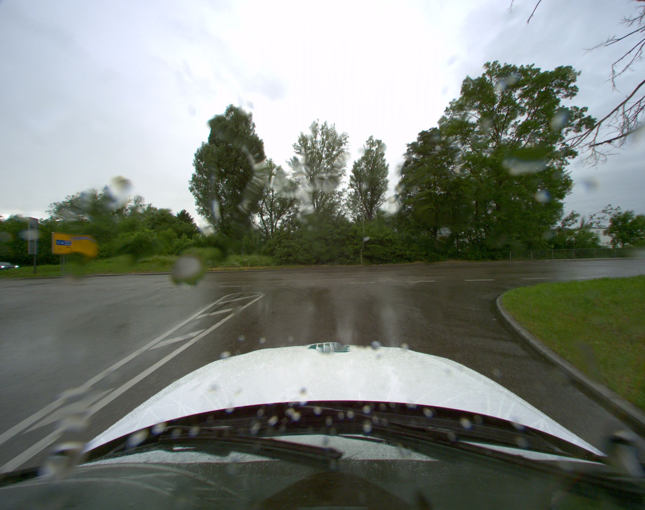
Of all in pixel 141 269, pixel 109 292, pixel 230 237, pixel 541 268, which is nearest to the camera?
pixel 109 292

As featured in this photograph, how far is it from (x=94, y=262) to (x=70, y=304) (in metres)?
26.3

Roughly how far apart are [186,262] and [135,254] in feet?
38.1

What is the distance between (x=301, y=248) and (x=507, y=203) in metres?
20.6

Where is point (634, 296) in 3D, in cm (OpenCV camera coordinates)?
(813, 113, 639)

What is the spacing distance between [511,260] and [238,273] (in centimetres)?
2519

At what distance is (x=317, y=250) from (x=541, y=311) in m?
19.3

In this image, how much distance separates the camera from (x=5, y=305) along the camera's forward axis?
808cm

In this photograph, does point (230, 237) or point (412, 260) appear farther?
point (230, 237)

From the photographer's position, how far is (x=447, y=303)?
696 centimetres

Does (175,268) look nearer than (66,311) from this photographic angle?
No

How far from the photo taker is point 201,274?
24.2 metres

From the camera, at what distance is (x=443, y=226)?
28.8 metres

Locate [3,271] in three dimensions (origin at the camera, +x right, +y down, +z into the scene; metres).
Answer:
(-24.39, 1.32, 18.16)

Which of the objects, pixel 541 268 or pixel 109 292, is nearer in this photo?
pixel 109 292

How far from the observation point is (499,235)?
26.8 meters

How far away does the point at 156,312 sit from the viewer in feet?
21.5

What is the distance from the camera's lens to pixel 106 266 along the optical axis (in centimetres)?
2442

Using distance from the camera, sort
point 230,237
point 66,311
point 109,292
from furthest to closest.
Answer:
point 230,237 → point 109,292 → point 66,311

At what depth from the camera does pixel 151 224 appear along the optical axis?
52.5 m

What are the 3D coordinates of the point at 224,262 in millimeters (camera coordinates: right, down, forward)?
(-10473, 874, 24635)

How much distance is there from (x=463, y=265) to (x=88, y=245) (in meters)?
37.6

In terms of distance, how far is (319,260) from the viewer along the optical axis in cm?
2424
